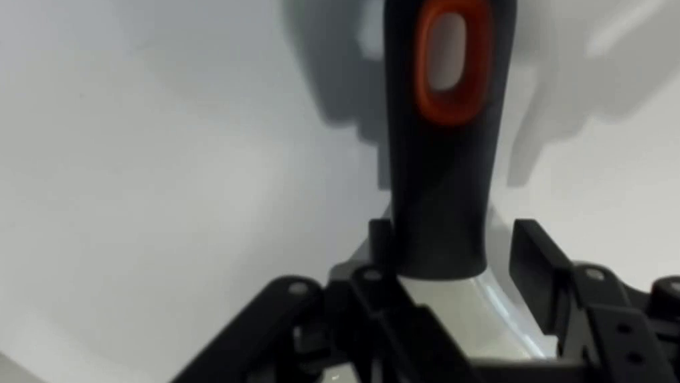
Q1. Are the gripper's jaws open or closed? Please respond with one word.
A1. Open

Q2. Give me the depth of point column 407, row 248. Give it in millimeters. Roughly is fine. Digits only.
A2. 184

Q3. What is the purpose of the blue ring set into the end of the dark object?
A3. The ring is orange-red, not blue.

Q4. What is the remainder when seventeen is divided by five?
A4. The remainder is two.

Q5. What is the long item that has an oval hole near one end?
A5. It appears to be the handle of a utensil or tool.

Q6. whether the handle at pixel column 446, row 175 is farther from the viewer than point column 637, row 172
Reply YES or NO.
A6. NO

